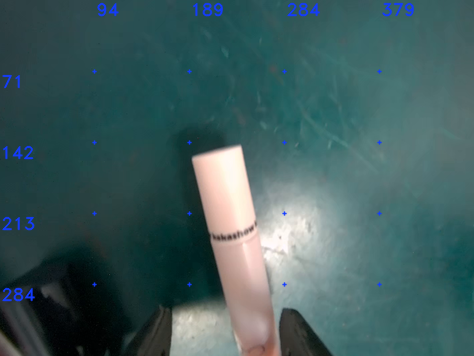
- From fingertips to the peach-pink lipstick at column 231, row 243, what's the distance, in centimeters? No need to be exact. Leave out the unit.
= 4
